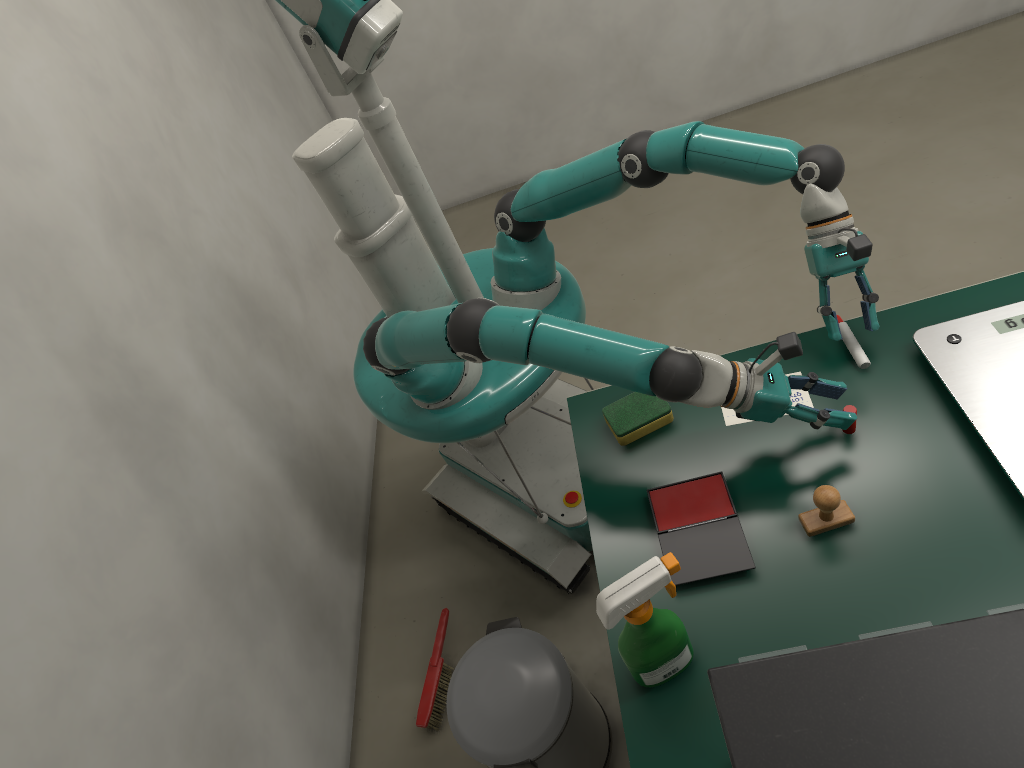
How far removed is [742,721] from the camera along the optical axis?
506 millimetres

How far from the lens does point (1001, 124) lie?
2.333 metres

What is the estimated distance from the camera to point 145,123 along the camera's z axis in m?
1.573

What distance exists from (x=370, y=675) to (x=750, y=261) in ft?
5.760

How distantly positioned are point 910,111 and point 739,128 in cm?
61.5

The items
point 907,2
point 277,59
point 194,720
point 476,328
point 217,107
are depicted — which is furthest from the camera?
point 907,2

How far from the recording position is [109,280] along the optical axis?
132.2cm

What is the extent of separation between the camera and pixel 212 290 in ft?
5.406

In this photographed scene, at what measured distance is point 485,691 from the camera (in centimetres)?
126.6

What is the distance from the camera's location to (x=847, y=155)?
2489 mm

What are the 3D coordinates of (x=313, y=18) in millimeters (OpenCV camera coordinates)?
(-276, -509, 943)

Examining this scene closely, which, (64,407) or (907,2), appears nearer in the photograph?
(64,407)

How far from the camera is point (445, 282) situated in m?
1.569

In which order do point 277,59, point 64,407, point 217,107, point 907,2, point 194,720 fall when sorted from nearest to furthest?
1. point 64,407
2. point 194,720
3. point 217,107
4. point 277,59
5. point 907,2

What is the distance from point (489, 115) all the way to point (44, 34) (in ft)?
5.846

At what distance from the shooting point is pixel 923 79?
8.623 feet

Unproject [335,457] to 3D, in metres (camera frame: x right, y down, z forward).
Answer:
(-0.528, 0.220, 2.023)

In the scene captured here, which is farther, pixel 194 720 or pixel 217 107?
pixel 217 107

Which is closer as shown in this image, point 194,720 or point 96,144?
point 194,720

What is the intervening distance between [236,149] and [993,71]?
8.852 ft

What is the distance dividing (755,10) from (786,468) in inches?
92.83

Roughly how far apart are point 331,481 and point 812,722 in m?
1.644

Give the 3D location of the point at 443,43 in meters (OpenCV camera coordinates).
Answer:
(-0.266, -1.322, 2.627)
